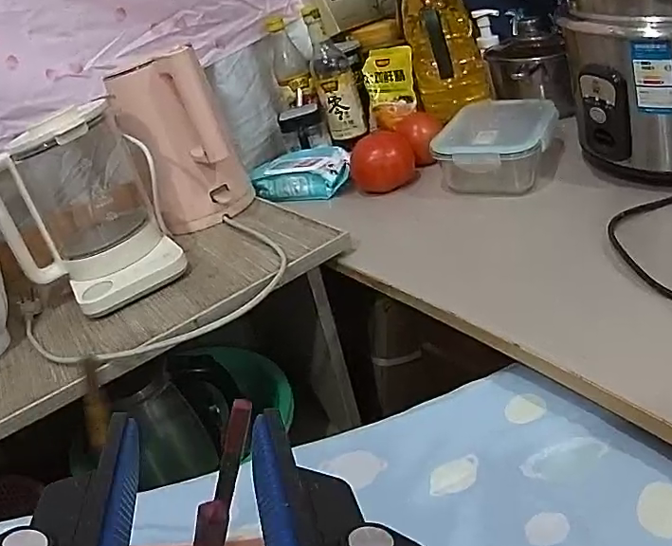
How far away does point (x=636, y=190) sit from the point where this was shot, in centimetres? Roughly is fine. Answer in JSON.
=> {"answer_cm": 64}
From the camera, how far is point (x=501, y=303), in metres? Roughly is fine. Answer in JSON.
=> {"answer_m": 0.53}
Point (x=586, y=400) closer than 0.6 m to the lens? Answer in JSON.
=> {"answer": true}
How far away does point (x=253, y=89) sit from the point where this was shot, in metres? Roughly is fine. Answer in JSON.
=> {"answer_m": 1.00}
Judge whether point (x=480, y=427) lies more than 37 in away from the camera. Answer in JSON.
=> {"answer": false}
